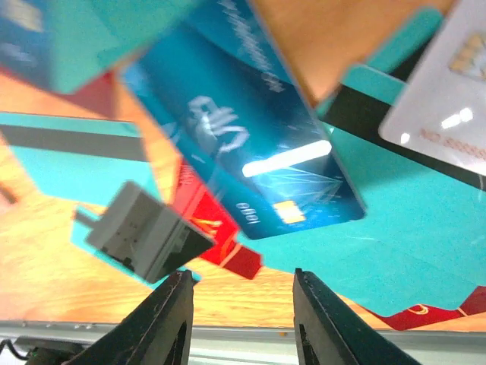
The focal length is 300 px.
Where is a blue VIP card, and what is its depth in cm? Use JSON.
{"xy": [213, 81], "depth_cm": 9.3}
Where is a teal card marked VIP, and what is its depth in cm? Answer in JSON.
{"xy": [80, 160], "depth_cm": 14.1}
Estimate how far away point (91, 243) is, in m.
0.195
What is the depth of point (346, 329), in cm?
5.9
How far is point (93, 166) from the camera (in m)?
0.141
